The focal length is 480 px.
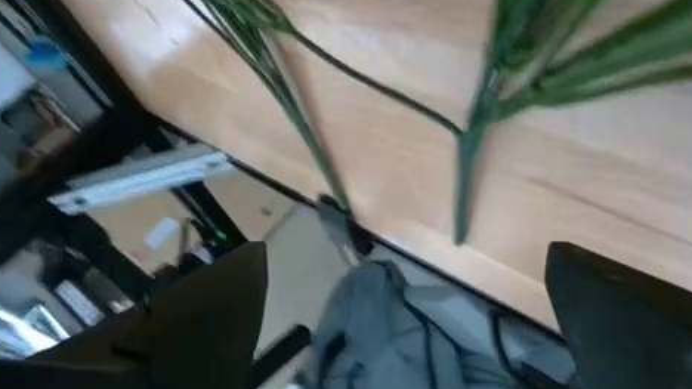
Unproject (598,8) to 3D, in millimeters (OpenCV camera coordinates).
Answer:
(53, -39, 96)

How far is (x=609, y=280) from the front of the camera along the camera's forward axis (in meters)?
0.080

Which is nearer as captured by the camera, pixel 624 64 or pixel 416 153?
pixel 624 64

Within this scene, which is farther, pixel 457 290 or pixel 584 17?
pixel 457 290

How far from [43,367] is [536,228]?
0.540 ft

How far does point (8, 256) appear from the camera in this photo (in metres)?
0.380

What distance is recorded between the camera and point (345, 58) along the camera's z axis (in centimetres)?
16.9

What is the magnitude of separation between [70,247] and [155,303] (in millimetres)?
673

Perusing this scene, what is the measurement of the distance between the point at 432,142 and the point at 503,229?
0.048 meters

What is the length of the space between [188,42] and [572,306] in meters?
0.224

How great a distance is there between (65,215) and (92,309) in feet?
0.813

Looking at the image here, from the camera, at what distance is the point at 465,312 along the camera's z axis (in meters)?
0.283

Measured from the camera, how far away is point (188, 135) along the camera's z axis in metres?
0.391

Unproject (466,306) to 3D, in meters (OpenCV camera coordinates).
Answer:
(0.071, 0.066, 0.281)

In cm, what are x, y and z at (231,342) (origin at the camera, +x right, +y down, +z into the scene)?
(-2.0, 2.6, 8.6)

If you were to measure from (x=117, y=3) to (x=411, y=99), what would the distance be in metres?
0.202

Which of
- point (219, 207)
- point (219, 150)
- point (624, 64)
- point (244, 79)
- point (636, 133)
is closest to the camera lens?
point (624, 64)

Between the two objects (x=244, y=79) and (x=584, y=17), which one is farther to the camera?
(x=244, y=79)

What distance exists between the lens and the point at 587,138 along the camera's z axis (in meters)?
0.126

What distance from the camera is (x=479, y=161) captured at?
166 mm

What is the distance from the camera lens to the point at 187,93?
31.4 centimetres

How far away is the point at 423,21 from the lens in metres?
0.132

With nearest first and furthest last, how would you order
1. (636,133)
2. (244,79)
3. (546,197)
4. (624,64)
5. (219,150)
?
1. (624,64)
2. (636,133)
3. (546,197)
4. (244,79)
5. (219,150)
